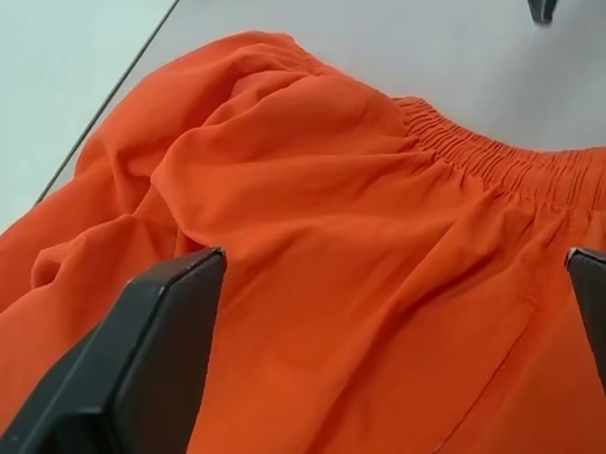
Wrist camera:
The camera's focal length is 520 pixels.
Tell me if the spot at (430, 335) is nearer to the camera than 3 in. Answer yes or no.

no

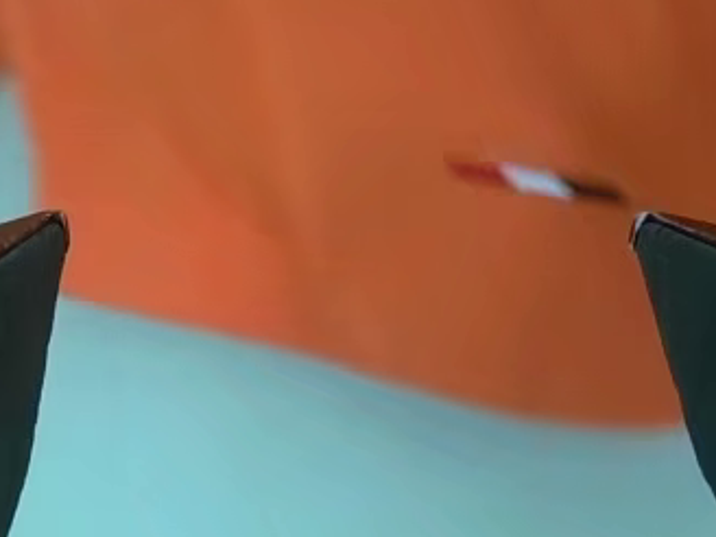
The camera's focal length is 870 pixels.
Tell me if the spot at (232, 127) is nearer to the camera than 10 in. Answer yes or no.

yes

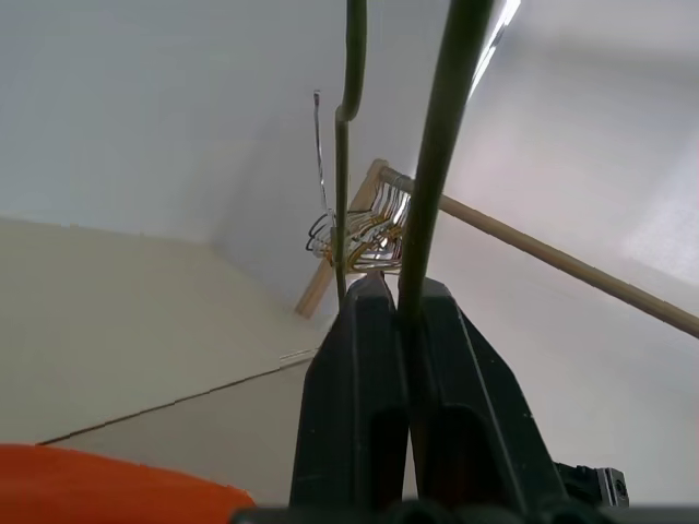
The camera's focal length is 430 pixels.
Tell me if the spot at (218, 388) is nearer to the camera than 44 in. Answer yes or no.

yes

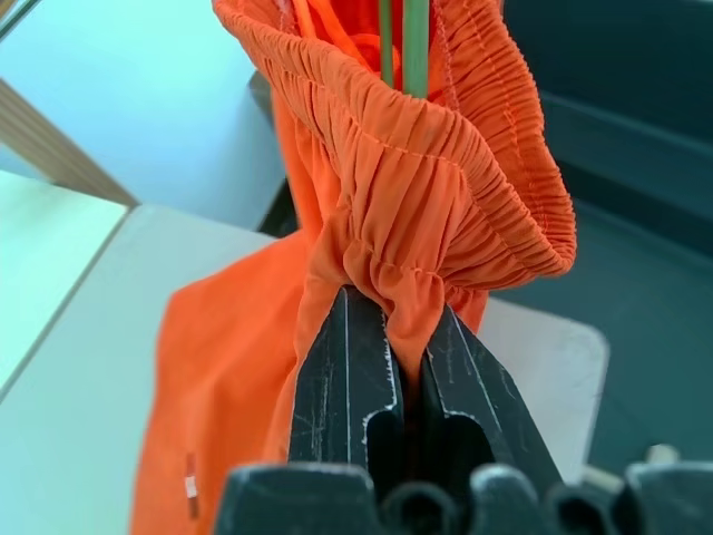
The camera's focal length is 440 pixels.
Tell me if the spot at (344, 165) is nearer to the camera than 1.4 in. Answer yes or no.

no

